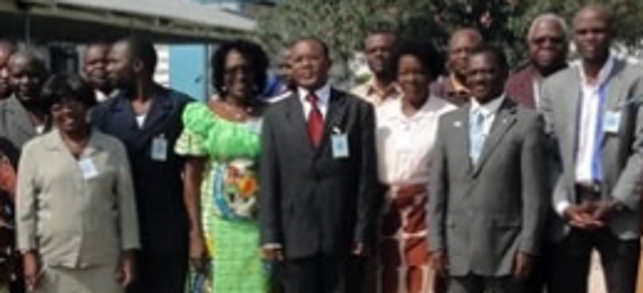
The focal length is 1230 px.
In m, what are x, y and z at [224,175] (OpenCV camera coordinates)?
(-0.45, 0.13, 5.66)

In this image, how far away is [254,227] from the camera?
18.6ft

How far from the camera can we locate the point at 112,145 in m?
5.45

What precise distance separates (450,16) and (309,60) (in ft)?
30.7

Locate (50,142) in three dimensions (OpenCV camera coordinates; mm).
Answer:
(-1169, -15, 5319)

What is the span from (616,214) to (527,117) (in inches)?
22.6

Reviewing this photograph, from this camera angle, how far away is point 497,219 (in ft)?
17.6

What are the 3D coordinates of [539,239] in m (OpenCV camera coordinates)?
(0.96, 0.41, 5.36)

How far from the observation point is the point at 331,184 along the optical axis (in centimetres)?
547

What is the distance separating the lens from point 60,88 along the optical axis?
5381 millimetres

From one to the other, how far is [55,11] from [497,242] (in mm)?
11699

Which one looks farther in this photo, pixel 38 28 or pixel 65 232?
pixel 38 28

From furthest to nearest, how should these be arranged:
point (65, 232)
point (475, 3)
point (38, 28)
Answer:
point (38, 28), point (475, 3), point (65, 232)

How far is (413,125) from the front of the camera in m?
5.66

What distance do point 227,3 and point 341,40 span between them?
1143cm

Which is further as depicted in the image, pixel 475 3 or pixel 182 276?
pixel 475 3

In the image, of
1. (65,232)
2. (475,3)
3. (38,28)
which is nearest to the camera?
(65,232)

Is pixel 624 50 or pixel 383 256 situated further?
pixel 624 50

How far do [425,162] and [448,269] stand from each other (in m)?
0.51

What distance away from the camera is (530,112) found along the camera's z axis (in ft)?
17.7

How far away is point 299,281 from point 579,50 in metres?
1.64

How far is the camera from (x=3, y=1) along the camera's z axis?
48.0 ft
